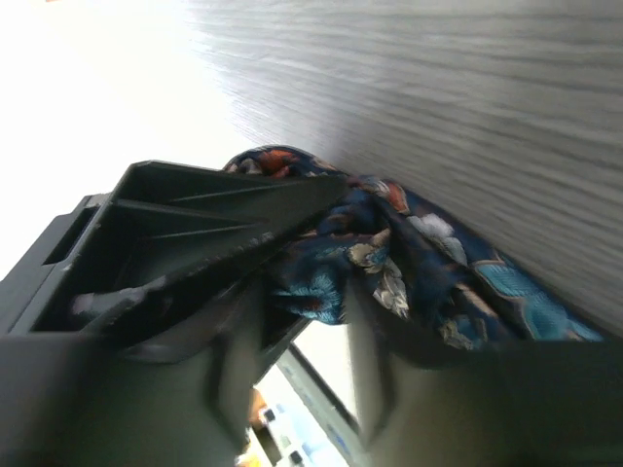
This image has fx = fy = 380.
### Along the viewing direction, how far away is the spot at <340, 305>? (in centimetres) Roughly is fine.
Roughly 13 centimetres from the viewpoint.

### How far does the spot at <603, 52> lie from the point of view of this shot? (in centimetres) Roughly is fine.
Its depth is about 7 centimetres.

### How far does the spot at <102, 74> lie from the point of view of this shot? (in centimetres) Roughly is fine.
It's roughly 63 centimetres from the lens.

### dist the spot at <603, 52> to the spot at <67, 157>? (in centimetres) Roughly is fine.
Estimated: 77 centimetres.

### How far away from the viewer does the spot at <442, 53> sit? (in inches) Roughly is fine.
Roughly 4 inches from the viewpoint.

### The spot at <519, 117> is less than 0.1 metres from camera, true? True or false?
True.

